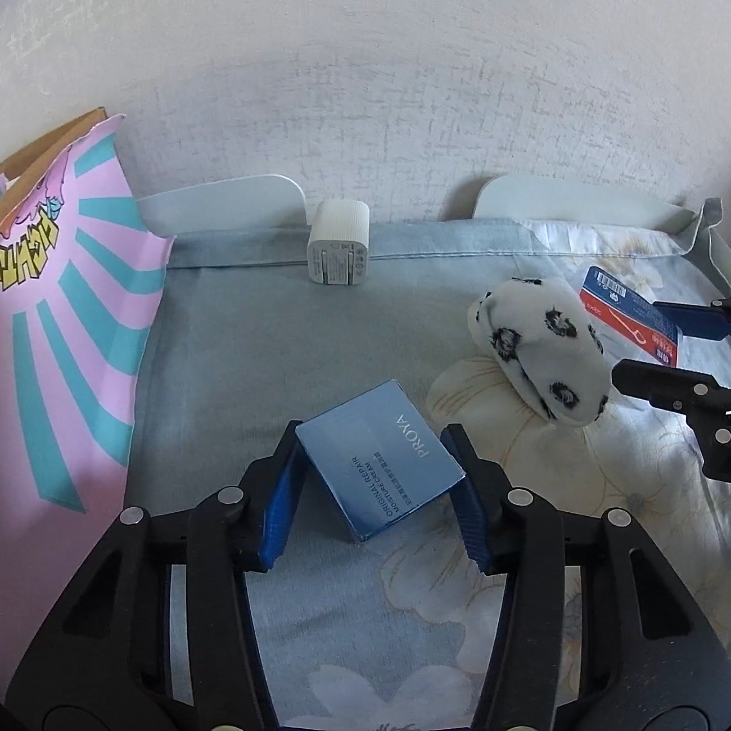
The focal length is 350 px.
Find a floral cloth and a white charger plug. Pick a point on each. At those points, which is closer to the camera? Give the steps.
Floral cloth: pixel (320, 619), depth: about 9.2 cm
White charger plug: pixel (337, 251), depth: about 16.2 cm
Compare the depths: 9.2 < 16.2
Answer: floral cloth
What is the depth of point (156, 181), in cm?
15.5
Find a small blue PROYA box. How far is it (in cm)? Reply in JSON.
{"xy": [379, 459], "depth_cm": 9.4}
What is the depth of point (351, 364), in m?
0.148
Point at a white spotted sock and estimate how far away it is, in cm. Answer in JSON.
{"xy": [540, 360], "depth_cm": 13.5}
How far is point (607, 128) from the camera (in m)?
0.153
